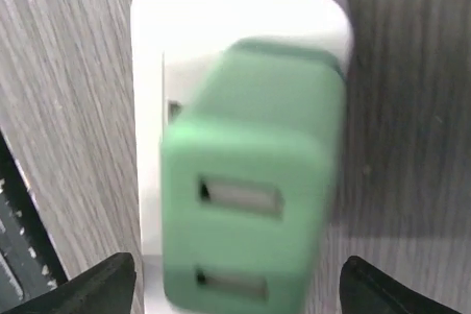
Question: From where the camera sits, is the white socket block at <206, 5> closer or farther than the green plug at <252, 137>? Return JSON.
Answer: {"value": "farther"}

Question: Considering only the vertical axis of the image, is the green plug at <252, 137> down or up from the white socket block at <206, 5>? Return JSON.
Answer: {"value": "down"}

